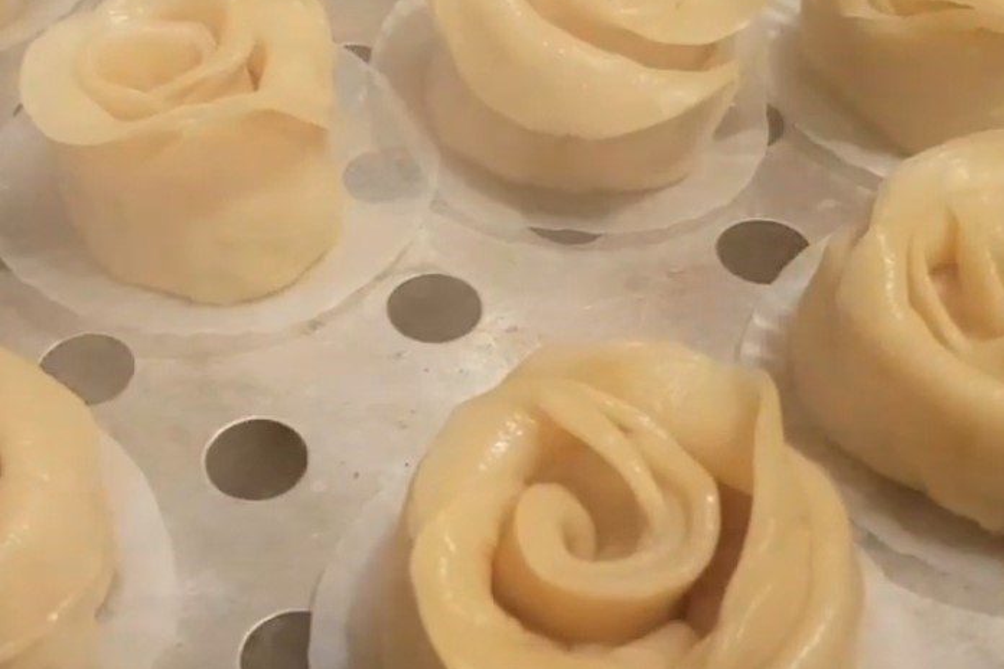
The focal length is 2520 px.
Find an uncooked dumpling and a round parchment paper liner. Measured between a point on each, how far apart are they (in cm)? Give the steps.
Uncooked dumpling: pixel (586, 30), depth ≈ 40.6 cm
Round parchment paper liner: pixel (569, 208), depth ≈ 41.9 cm
Difference in the image plane ≈ 2.8 cm
Depth difference = 41.9 − 40.6 = 1.3 cm
Total distance = √(difference in the image plane² + depth difference²) = √(2.8² + 1.3²) = 3.1 cm
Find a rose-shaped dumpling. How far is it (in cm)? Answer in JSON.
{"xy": [618, 590], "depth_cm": 33.0}
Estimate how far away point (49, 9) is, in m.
0.442
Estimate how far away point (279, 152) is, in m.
0.389
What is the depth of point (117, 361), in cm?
39.8
